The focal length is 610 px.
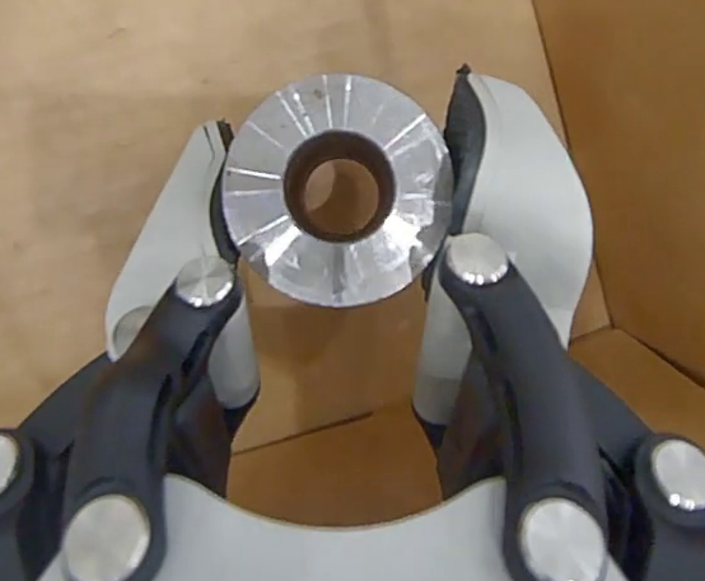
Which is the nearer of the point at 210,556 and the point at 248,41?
the point at 210,556

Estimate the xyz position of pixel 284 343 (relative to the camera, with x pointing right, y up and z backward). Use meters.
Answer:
(-0.019, -0.014, -0.171)

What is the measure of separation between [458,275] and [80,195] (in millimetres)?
110

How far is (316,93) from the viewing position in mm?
105

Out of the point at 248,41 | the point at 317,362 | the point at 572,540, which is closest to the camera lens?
the point at 572,540

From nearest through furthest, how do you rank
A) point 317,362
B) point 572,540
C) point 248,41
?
point 572,540 < point 248,41 < point 317,362

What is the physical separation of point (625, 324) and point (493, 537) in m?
0.120

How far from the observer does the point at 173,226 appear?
10.4cm

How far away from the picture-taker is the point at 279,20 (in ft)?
0.479

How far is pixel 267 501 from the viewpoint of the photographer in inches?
6.19

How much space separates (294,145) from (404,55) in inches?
2.46

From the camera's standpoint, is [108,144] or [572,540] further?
[108,144]

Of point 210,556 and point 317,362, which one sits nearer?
point 210,556

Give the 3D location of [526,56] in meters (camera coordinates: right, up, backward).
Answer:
(0.046, 0.061, -0.154)

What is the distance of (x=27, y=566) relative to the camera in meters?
0.073

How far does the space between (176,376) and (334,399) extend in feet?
0.318

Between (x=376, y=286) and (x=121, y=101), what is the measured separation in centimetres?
8.8

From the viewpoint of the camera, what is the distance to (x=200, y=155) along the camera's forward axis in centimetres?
11.1

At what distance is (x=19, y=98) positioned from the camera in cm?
14.7

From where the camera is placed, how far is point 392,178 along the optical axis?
0.108 m

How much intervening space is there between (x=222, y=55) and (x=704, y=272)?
0.124m

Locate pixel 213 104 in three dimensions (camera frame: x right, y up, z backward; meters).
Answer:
(-0.037, 0.046, -0.151)

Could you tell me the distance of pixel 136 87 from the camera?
0.486 ft
